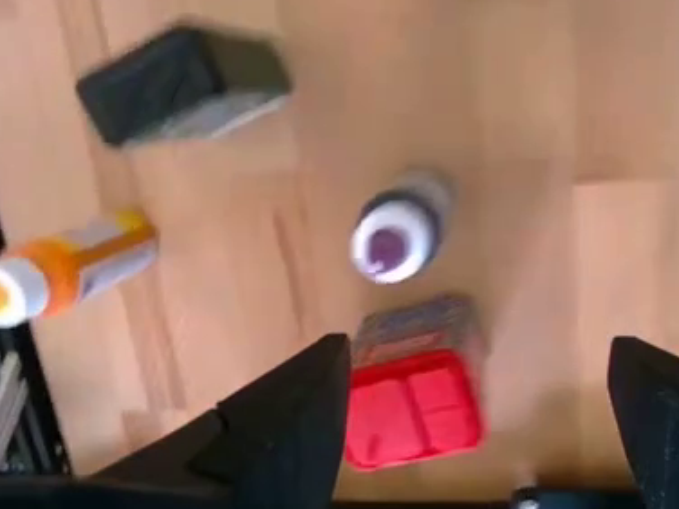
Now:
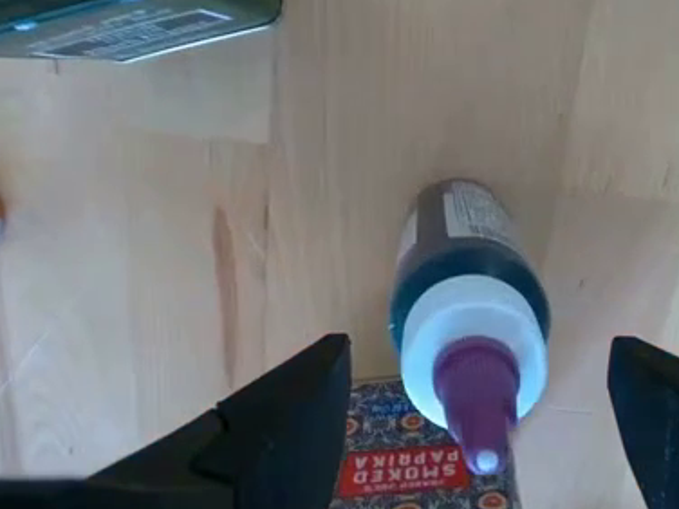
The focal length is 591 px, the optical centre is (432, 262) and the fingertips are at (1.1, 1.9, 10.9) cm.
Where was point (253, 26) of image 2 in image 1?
[276, 99]
